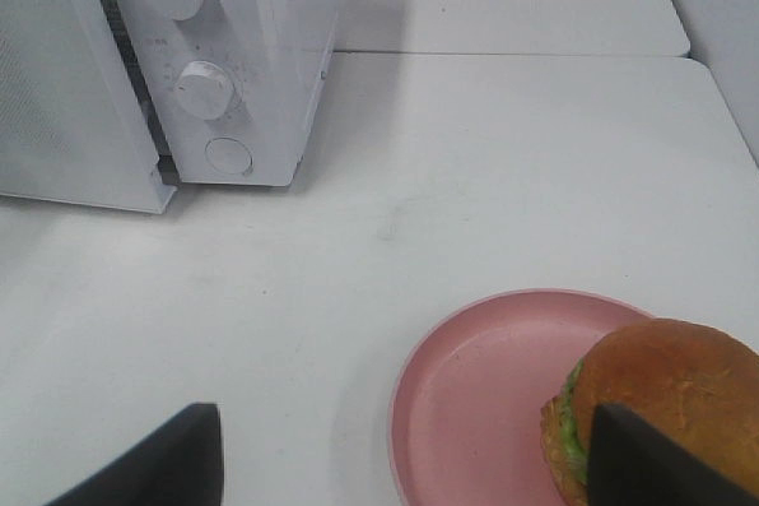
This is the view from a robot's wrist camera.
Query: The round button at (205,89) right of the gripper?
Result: No.
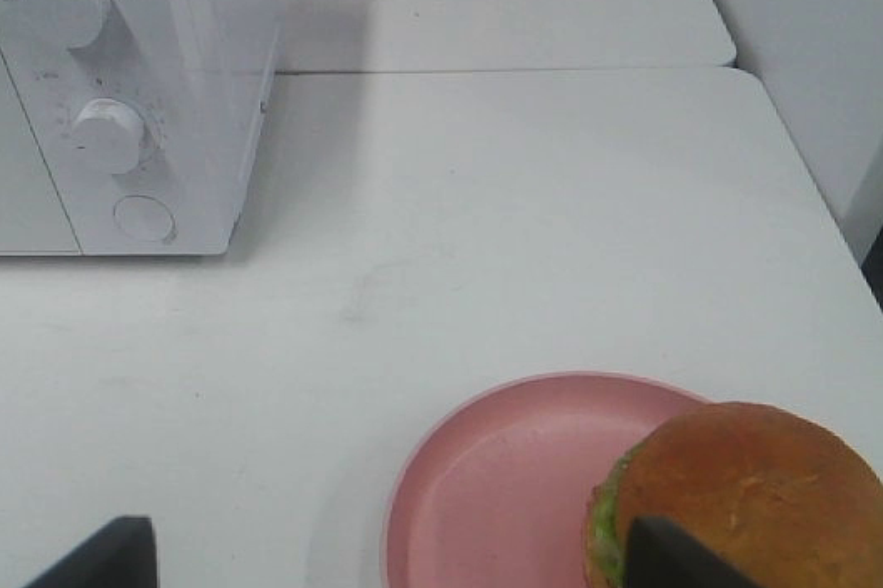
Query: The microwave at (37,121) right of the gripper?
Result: No.
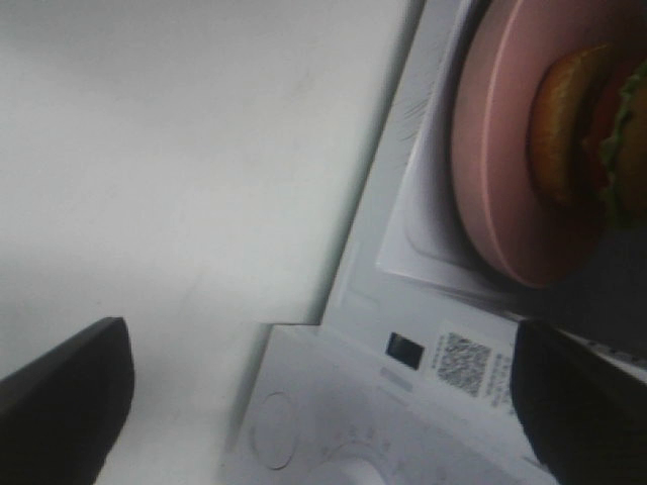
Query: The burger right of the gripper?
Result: Yes.
